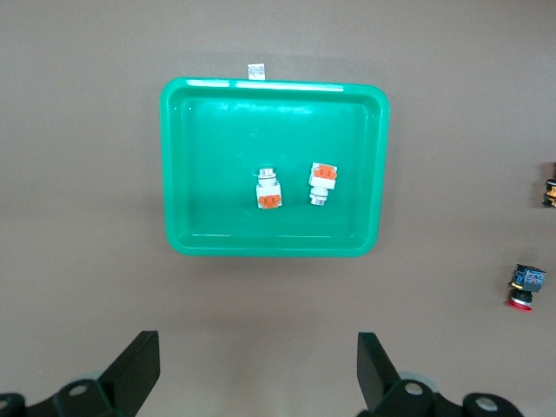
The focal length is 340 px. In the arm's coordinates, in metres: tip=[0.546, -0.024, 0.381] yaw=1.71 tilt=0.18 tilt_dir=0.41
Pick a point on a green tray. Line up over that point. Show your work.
Green tray: at (227, 128)
Going straight down, the gripper lands at: (262, 192)
Error right in the picture ≈ -0.050 m
Error up in the picture ≈ 0.096 m
Picture right, in the arm's axes = (cos(yaw), sin(yaw)) = (cos(1.71), sin(1.71)) = (-0.139, 0.990)
Picture up, in the arm's axes = (-sin(yaw), cos(yaw)) = (-0.990, -0.139)
Move = error right · picture right + error up · picture up = -0.050 · (-0.139, 0.990) + 0.096 · (-0.990, -0.139) = (-0.088, -0.063) m
Goal = tip + move = (0.546, -0.024) + (-0.088, -0.063) = (0.458, -0.087) m
Distance to move = √((-0.088)² + (-0.063)²) = 0.108 m
Lined up to begin with (within 0.02 m)? 0.108 ≥ 0.02, so no
